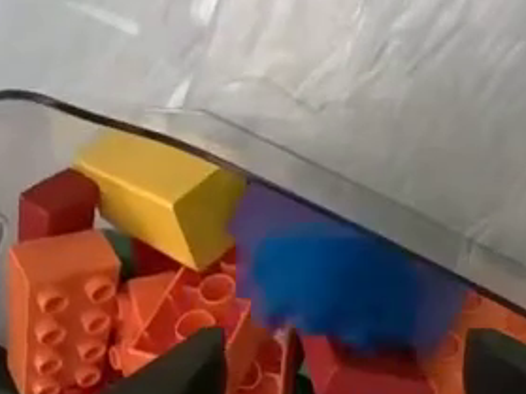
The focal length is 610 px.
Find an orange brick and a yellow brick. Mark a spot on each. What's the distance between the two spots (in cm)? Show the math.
Orange brick: at (63, 264), depth: about 20.2 cm
Yellow brick: at (172, 197), depth: about 19.3 cm
Difference across the image: about 4.3 cm
Depth difference = 20.2 - 19.3 = 0.9 cm
Straight-line distance = sqrt(difference across the image^2 + depth difference^2) = sqrt(4.3^2 + 0.9^2) = 4.4 cm
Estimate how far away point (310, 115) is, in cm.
24.7
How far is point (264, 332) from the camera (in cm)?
20.7
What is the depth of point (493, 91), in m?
0.228
